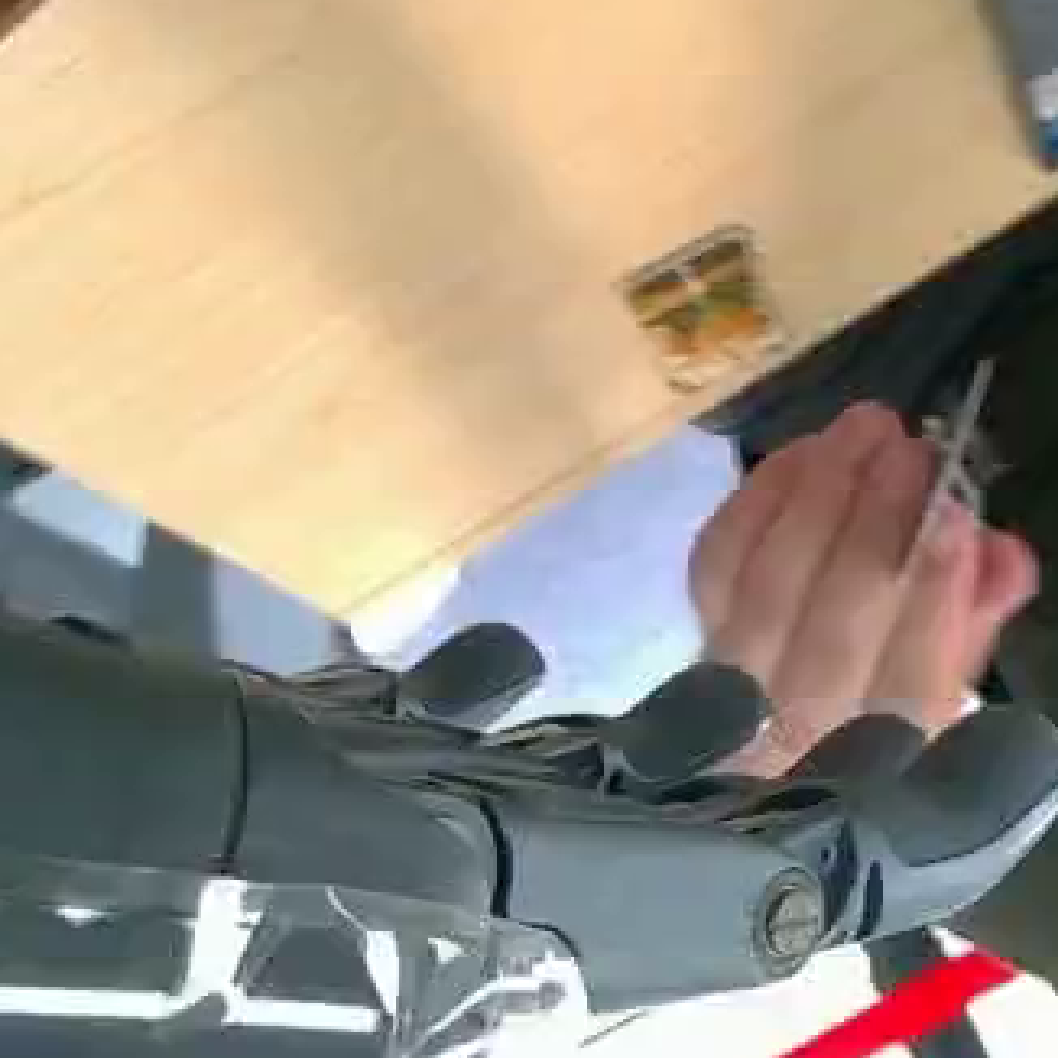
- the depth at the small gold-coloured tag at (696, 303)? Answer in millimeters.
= 611
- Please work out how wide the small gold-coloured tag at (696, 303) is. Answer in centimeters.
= 5.5
